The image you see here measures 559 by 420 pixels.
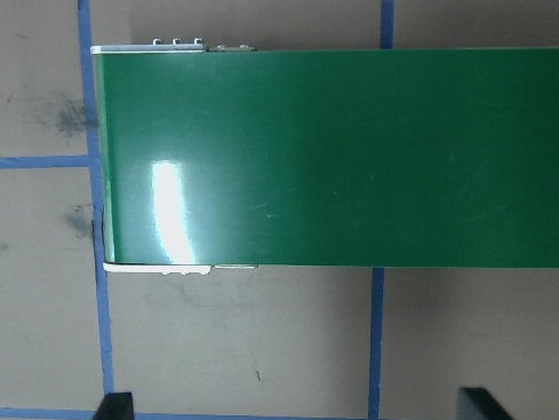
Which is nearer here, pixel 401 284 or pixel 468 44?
pixel 468 44

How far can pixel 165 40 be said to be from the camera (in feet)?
1.395

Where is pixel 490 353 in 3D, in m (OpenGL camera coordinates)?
(0.183, -0.124, -0.468)

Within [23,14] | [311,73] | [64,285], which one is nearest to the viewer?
[311,73]

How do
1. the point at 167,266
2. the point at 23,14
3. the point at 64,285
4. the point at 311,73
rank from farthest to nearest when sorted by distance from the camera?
the point at 64,285, the point at 23,14, the point at 167,266, the point at 311,73

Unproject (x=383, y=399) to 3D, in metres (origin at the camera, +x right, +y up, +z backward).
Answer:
(0.093, -0.169, -0.478)

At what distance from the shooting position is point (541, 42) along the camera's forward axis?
0.422 meters

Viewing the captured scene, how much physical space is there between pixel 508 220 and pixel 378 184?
0.306 feet

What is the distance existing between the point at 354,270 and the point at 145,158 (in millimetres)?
201

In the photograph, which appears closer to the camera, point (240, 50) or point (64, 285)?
point (240, 50)

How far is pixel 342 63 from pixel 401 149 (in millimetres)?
72

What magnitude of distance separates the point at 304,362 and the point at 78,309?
20.8 centimetres

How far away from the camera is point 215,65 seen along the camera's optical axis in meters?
0.362

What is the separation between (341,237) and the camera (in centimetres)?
38.1

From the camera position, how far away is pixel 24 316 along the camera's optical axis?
1.541 ft

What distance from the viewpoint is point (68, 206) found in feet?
1.479

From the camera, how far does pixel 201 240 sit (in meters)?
0.383

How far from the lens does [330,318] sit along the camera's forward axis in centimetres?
46.5

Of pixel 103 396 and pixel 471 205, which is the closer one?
pixel 471 205

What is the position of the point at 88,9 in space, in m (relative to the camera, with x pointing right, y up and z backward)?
(-0.155, 0.163, -0.421)

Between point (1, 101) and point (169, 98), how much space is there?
0.174 metres

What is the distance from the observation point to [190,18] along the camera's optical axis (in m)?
0.422
